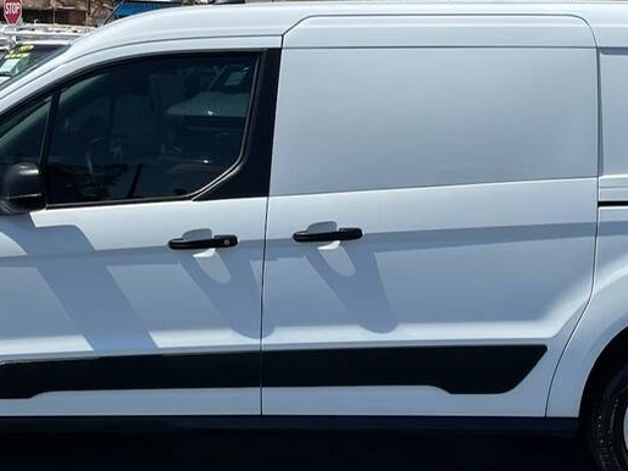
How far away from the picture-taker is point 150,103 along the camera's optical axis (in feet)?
17.3

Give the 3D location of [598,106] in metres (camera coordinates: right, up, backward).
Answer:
(1.18, 0.53, -5.21)

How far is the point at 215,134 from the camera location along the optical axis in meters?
5.25

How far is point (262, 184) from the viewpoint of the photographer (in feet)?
17.0

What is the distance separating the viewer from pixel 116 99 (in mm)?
5269

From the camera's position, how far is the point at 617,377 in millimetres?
5288

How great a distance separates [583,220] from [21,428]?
2.54 metres

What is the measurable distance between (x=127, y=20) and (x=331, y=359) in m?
1.70

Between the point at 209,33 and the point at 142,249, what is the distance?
0.96 metres

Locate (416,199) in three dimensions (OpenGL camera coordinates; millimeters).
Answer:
(421, 148, -5157)

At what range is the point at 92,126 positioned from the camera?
5.27m

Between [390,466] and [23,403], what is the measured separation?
1.74 m

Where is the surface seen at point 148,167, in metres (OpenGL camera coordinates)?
(-0.70, 0.29, -5.27)

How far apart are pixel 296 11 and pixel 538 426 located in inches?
80.4

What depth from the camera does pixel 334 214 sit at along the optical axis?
516 cm

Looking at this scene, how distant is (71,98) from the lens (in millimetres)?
5290

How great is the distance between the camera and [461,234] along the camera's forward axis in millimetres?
5168

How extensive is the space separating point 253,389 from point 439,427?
0.81 metres
